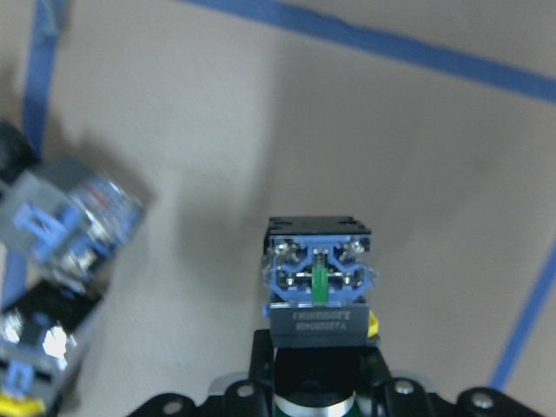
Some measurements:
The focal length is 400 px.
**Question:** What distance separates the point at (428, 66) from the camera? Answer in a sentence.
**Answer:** The camera is separated from the point at (428, 66) by 0.167 m.

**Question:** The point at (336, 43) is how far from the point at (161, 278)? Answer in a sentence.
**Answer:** From the point at (161, 278) to the point at (336, 43) it is 0.126 m.

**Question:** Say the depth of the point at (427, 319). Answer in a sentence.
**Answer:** Seen from the camera, the point at (427, 319) lies at a depth of 0.197 m.

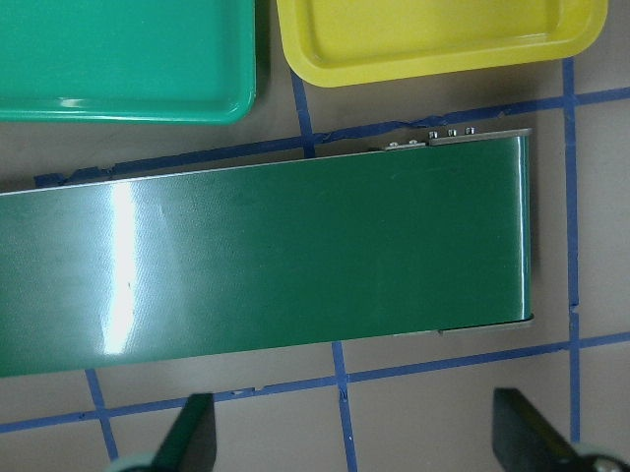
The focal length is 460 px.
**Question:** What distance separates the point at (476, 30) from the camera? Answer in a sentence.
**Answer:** The camera is separated from the point at (476, 30) by 0.390 m.

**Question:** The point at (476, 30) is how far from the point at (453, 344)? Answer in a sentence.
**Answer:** From the point at (453, 344) to the point at (476, 30) it is 0.292 m.

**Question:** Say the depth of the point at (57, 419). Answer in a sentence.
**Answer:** Seen from the camera, the point at (57, 419) lies at a depth of 0.466 m.

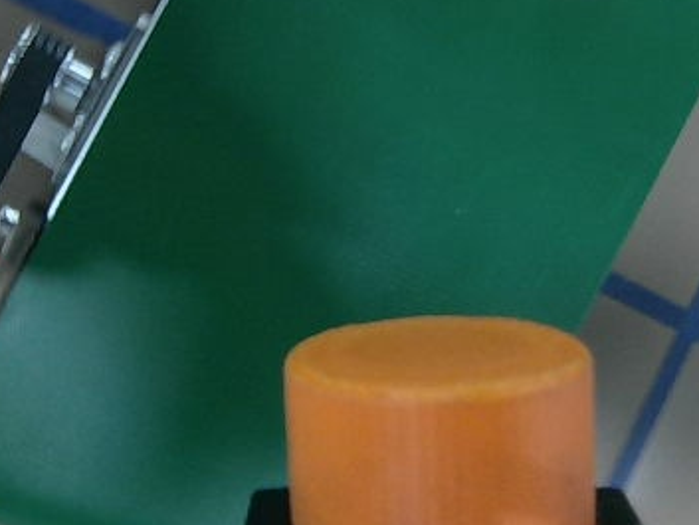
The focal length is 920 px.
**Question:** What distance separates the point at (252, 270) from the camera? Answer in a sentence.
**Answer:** The camera is separated from the point at (252, 270) by 0.242 m.

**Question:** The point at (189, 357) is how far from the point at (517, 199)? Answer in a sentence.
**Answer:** From the point at (517, 199) to the point at (189, 357) it is 0.100 m.

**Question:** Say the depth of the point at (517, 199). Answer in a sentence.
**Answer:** Seen from the camera, the point at (517, 199) lies at a depth of 0.258 m.

